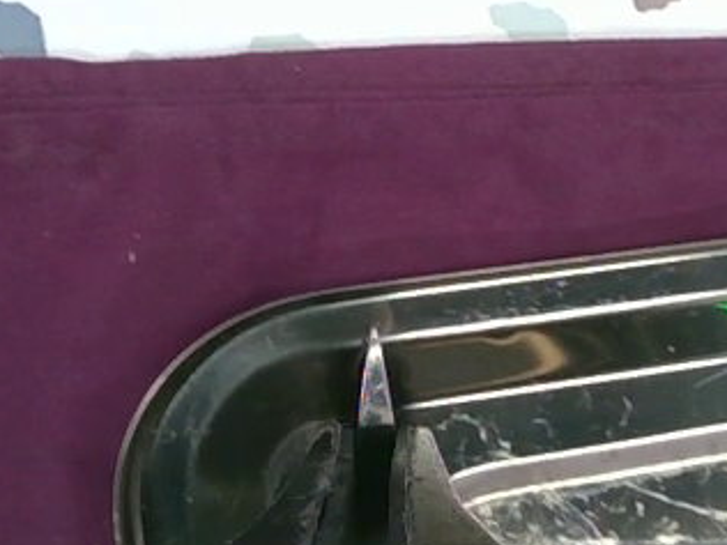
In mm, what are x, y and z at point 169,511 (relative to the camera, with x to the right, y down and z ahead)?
(-31, 39, 147)

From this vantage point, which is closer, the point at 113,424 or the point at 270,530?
the point at 270,530

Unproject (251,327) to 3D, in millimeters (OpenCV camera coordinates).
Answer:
(-18, 9, 146)

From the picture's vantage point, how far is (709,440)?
0.15 meters

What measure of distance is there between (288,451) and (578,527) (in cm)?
5.3

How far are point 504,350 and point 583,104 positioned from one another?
44 mm

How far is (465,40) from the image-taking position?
15.1cm

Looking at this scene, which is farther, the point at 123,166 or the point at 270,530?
the point at 123,166

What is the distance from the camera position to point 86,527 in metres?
0.15

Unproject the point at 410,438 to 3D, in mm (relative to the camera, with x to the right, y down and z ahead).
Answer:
(7, 25, 137)

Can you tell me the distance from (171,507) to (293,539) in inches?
2.21

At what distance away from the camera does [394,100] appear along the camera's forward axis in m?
0.15

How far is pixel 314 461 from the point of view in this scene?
0.13 metres

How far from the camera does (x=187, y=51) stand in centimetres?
14.8

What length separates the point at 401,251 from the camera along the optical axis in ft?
0.49

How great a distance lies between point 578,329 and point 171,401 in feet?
0.23

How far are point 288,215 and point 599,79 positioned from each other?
0.188 feet

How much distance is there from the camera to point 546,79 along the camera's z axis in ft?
0.49

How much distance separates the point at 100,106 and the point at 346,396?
61mm

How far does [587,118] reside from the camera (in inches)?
5.93
